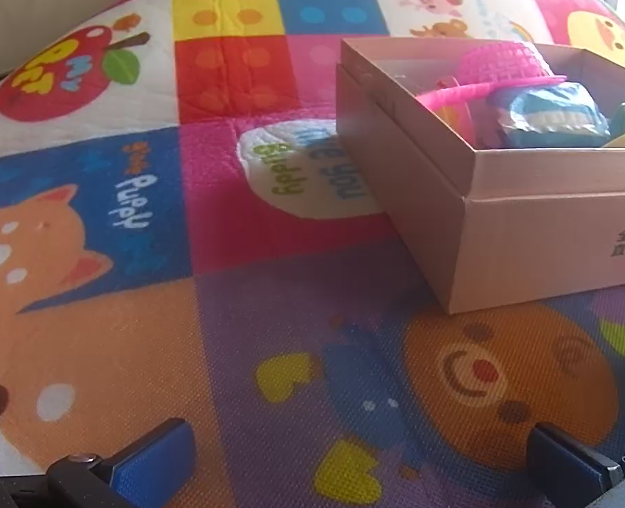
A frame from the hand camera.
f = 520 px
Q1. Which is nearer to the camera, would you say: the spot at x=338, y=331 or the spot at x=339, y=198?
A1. the spot at x=338, y=331

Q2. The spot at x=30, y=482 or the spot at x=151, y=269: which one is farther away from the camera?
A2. the spot at x=151, y=269

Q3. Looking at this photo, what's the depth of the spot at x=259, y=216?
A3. about 264 millimeters

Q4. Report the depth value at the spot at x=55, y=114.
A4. about 365 millimeters

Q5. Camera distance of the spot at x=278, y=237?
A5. about 248 millimeters

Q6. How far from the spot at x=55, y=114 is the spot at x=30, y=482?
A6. about 350 millimeters

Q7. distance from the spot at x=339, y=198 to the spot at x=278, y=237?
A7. about 46 millimeters

